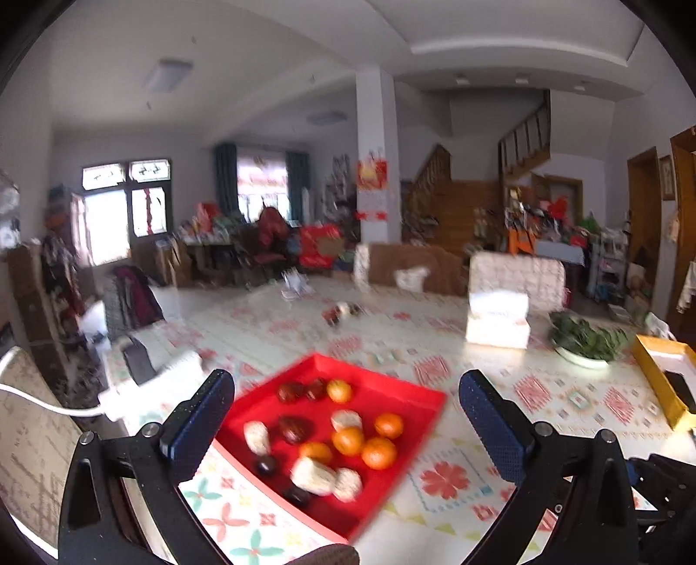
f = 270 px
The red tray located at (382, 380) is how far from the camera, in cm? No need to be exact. 38
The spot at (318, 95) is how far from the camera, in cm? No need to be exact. 308
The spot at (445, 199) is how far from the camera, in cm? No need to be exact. 404
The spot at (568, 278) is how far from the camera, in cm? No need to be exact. 257
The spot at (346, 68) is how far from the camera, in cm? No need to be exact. 247
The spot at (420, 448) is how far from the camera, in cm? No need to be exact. 27
